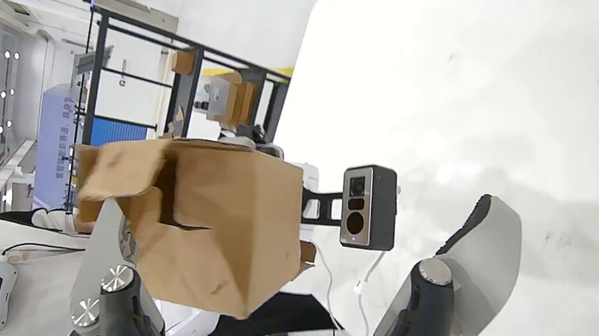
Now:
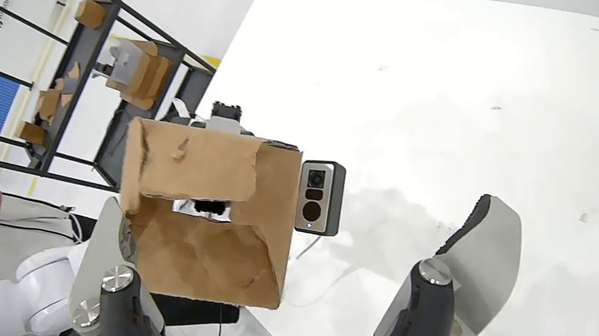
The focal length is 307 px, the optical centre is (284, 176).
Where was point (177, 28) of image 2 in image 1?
[257, 50]
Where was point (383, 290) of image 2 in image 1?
hidden
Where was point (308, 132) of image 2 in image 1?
[377, 142]
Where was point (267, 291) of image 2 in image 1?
moved
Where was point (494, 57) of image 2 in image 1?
[585, 16]
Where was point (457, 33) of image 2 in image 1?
out of view
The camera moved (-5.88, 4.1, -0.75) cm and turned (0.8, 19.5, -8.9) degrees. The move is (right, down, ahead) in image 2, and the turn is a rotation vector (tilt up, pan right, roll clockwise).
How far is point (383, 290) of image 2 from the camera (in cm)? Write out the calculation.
Match in image 1: hidden, so can't triangulate
Depth by eye ≈ 41.4 cm
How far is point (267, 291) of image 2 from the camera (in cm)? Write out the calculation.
Match in image 1: it moved, so can't triangulate
Depth by eye ≈ 15.3 cm
